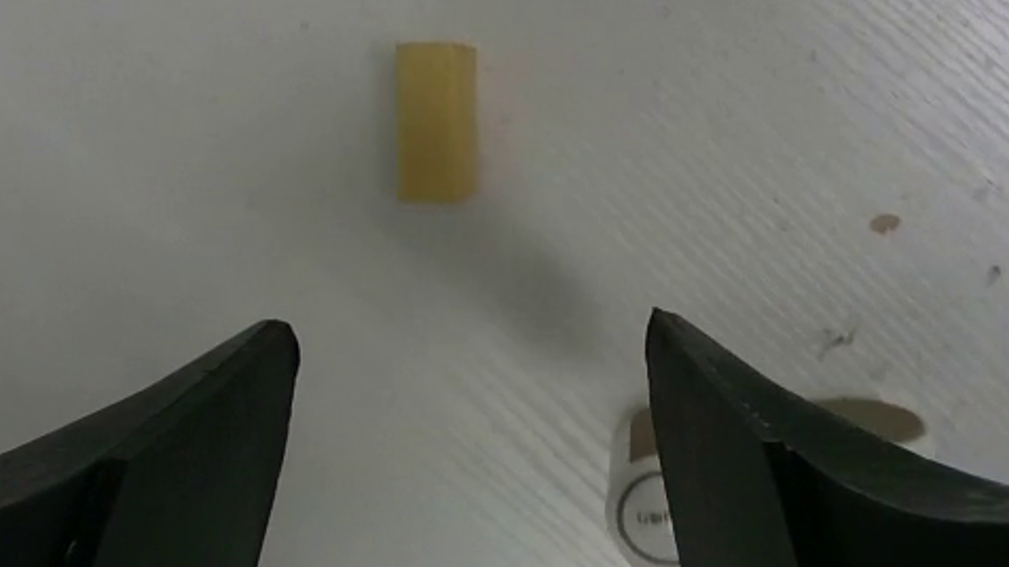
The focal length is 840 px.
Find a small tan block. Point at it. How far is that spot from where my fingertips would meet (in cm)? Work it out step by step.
Where the fingertips would meet: pixel (469, 336), depth ≈ 14.9 cm
Small tan block: pixel (436, 72), depth ≈ 16.6 cm
Forward = object depth − fingertip depth = 16.6 − 14.9 = 1.7 cm
Right of the fingertips ≈ -0.7 cm
Down from the fingertips ≈ -5.0 cm
Distance = √(forward² + right² + down²) = √(1.7² + (-0.7)² + (-5.0)²) = 5.3 cm
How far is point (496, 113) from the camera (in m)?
0.185
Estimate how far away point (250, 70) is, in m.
0.193
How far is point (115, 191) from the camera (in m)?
0.203
